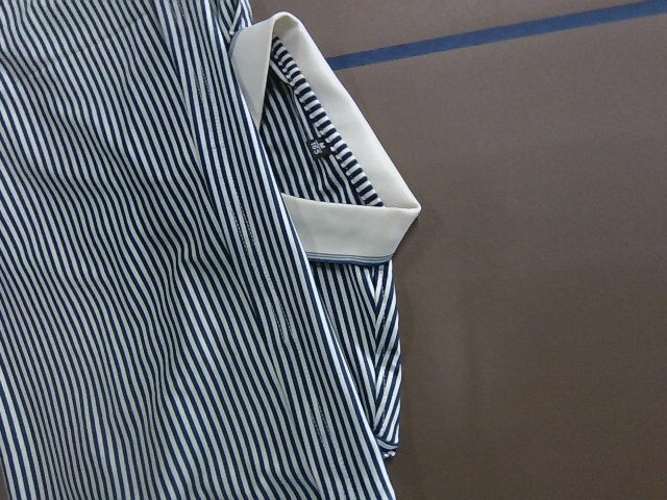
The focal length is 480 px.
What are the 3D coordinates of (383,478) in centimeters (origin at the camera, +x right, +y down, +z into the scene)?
(2.8, 13.4, 28.0)

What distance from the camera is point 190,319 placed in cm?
31.5

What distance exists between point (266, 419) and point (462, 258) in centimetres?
16.3

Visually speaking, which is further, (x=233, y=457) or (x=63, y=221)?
(x=63, y=221)

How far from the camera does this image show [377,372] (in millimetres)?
315

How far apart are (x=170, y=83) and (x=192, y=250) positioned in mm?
120

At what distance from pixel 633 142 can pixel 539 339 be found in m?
0.140

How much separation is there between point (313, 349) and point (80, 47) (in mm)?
282

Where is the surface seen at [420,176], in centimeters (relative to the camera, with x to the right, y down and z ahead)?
(5.8, -4.9, 32.7)

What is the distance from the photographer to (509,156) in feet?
1.046

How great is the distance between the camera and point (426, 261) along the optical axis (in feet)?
1.059

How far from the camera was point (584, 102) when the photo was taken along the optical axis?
0.314 meters

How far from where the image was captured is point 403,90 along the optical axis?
0.332m

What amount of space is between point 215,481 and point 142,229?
0.570 feet

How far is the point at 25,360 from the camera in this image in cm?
35.0

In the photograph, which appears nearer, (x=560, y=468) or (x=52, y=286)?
(x=560, y=468)

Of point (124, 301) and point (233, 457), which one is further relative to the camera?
point (124, 301)

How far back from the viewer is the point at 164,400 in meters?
0.316

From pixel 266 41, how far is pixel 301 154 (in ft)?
0.257

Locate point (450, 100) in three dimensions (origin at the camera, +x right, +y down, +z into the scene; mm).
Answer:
(79, -100, 327)

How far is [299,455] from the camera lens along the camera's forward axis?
29.3 centimetres
